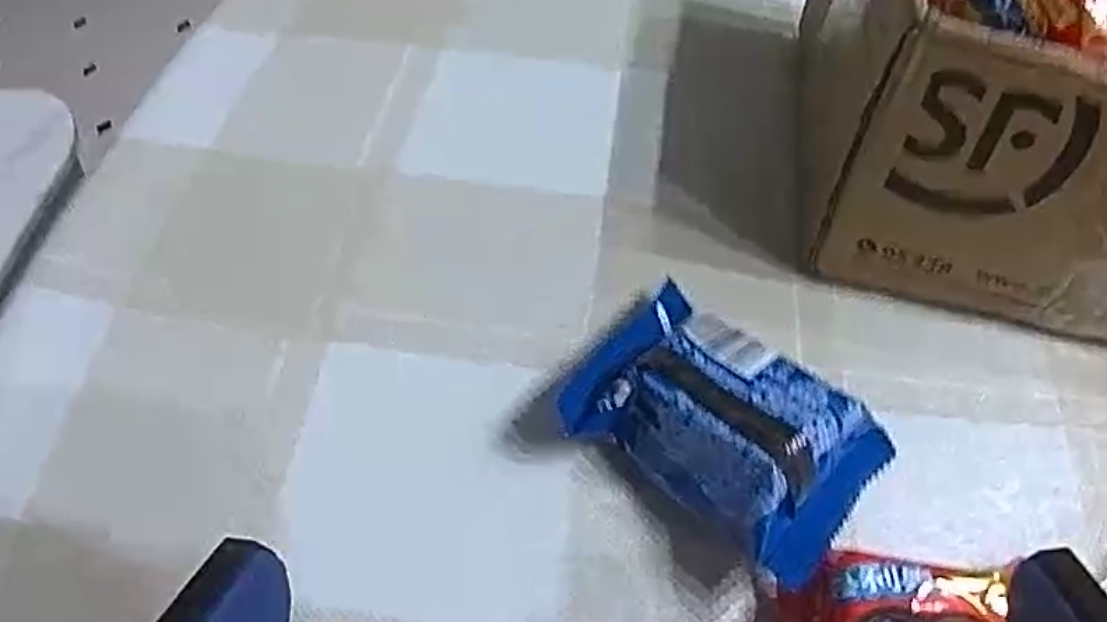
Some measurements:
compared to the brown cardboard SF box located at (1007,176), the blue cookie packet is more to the left in this shot.
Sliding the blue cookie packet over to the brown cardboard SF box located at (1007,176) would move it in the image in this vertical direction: up.
